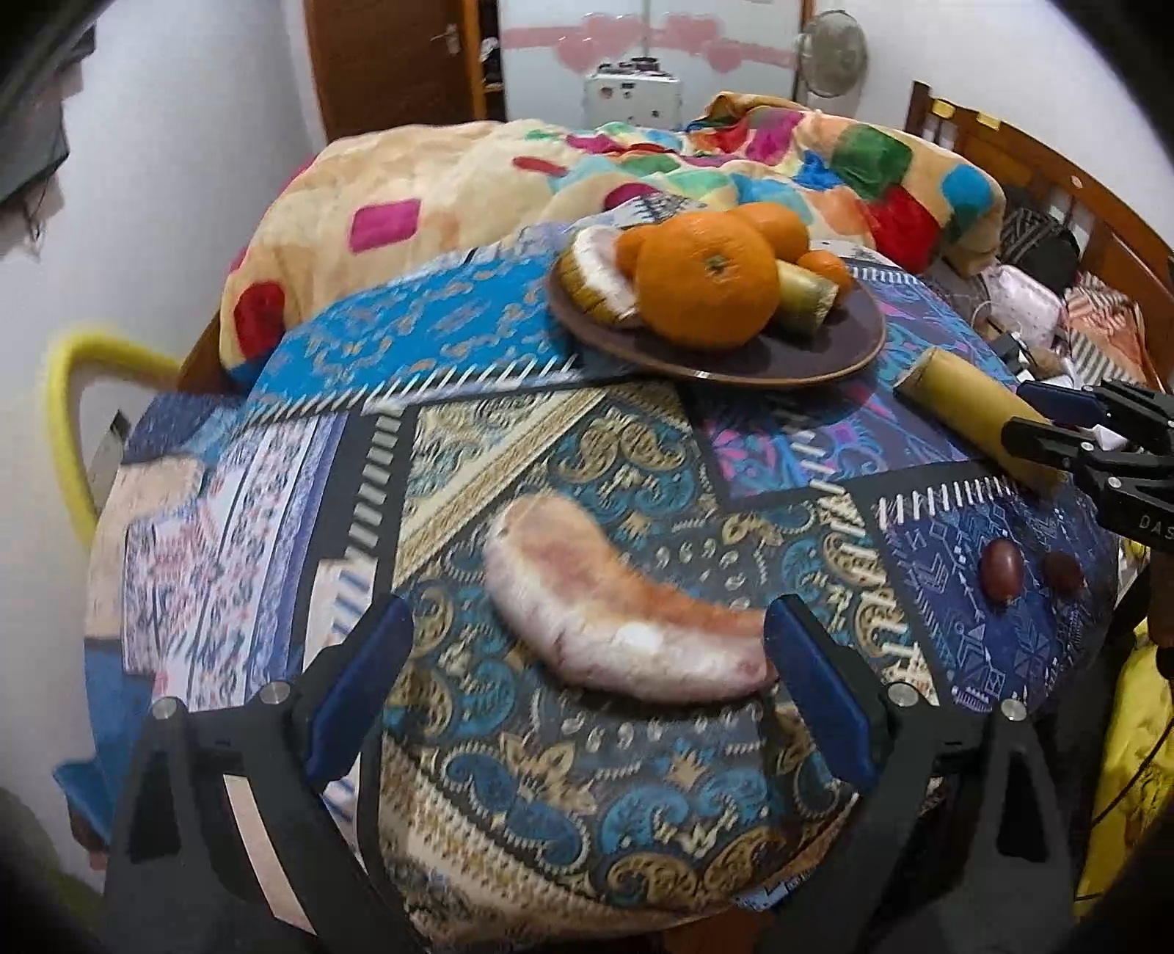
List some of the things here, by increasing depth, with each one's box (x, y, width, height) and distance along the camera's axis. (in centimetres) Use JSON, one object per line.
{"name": "sausage", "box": [483, 494, 294, 210], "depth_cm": 12.1}
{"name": "orange fruit", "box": [636, 211, 143, 139], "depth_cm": 16.6}
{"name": "yellow sugarcane piece", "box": [772, 261, 67, 77], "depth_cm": 19.4}
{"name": "brown plate", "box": [547, 271, 339, 118], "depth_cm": 20.6}
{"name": "orange fruit", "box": [795, 250, 58, 55], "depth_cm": 20.8}
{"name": "orange fruit", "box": [615, 225, 40, 55], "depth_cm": 21.2}
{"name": "orange fruit", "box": [730, 202, 80, 61], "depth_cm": 22.2}
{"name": "colorful blanket", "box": [220, 93, 784, 293], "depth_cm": 45.0}

